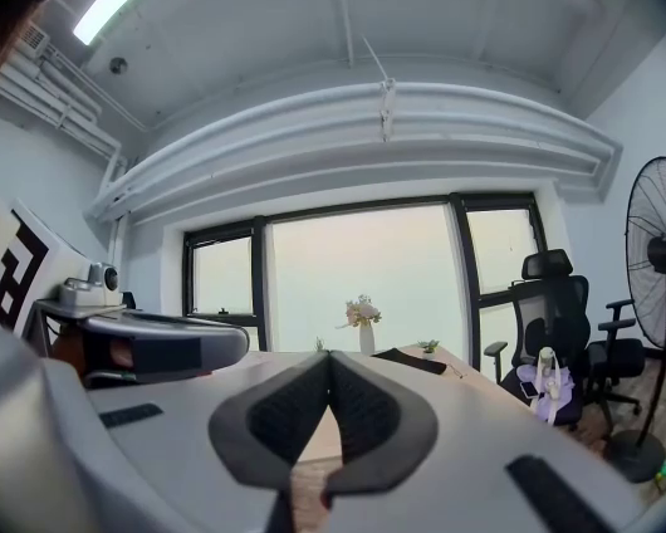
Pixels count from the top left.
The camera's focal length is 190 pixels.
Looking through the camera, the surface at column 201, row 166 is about 1.10 meters away.
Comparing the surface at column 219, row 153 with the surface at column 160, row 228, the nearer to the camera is the surface at column 219, row 153.
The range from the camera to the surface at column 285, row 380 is 0.07 meters.
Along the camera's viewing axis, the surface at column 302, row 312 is 1.58 meters out.
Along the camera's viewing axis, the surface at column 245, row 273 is 1.65 meters out.
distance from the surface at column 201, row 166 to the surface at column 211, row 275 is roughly 1.05 meters
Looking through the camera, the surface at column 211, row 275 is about 1.71 meters away.
